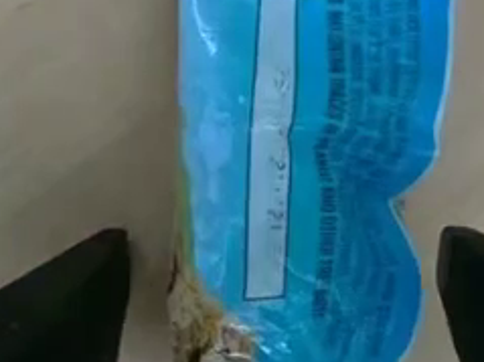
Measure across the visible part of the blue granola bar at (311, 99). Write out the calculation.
Physical size ≈ 3.8 cm
Edges: (178, 76), (439, 121)
Size in the image = √((439 − 178)² + (121 − 76)²) = 265 px
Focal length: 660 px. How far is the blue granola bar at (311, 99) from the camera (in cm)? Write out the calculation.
Distance = focal length × physical size / size in the image = 660 × 3.8 / 265 = 9.5 cm
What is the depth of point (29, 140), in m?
0.104
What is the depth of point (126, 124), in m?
0.108
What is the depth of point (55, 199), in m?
0.107
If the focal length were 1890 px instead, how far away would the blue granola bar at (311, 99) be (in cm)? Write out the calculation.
Distance = focal length × physical size / size in the image = 1890 × 3.8 / 265 = 27.1 cm
